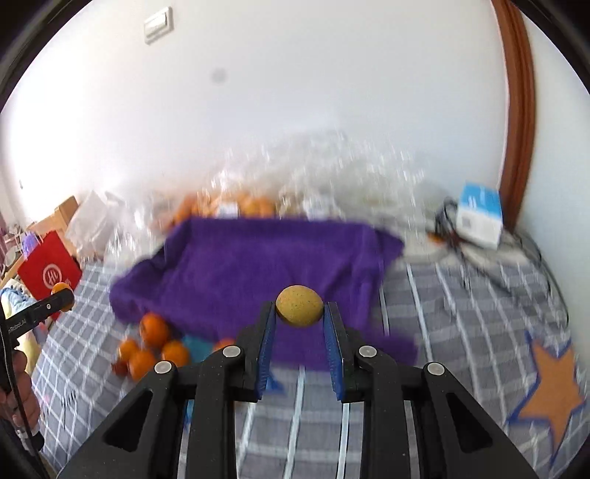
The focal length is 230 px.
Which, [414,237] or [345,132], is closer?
[414,237]

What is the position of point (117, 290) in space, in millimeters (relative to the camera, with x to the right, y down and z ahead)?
(-261, 58, 247)

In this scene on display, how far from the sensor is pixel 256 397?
62mm

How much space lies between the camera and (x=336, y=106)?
37.3 cm

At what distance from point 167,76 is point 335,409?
67.6 centimetres

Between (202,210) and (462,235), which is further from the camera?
(202,210)

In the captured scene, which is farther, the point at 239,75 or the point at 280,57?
the point at 239,75

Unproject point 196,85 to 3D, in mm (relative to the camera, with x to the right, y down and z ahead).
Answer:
(-228, -367, 366)

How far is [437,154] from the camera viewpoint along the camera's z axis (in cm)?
38.5

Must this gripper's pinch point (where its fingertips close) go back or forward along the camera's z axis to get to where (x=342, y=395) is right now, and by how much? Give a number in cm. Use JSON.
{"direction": "back", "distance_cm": 6.7}

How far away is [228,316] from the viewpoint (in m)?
0.252

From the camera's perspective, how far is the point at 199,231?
1.279ft

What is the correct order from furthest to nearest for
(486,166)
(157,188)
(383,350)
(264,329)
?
(157,188)
(486,166)
(383,350)
(264,329)

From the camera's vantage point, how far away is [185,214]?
0.444 meters

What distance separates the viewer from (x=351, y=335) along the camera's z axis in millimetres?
88

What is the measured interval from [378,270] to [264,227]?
0.659 ft

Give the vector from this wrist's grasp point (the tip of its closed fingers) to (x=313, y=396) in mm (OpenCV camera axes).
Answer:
(12, 95, 45)

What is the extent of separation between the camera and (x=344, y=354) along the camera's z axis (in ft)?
0.244

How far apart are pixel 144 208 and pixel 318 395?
1.552 feet

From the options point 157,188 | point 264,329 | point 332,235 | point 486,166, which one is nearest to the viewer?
point 264,329

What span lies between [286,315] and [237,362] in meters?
0.045

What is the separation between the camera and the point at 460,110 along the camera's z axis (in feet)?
1.032

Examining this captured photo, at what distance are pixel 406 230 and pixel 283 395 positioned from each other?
12.06 inches

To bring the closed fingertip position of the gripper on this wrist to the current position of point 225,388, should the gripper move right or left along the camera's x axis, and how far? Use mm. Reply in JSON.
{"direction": "left", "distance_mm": 23}

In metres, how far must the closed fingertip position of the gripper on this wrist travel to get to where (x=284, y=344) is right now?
0.073

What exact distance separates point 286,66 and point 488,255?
499 millimetres

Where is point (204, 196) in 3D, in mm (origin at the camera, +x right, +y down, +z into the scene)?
(-202, -115, 449)
